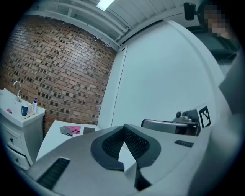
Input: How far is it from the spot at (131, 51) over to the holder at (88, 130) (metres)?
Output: 1.207 metres
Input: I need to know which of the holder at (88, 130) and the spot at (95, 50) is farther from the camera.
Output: The spot at (95, 50)
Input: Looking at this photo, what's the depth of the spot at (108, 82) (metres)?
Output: 1.077 metres
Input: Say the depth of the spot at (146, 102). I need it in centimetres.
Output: 45.8 centimetres
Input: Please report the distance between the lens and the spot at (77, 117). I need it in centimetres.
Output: 71.9 centimetres
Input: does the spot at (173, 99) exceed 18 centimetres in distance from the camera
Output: Yes
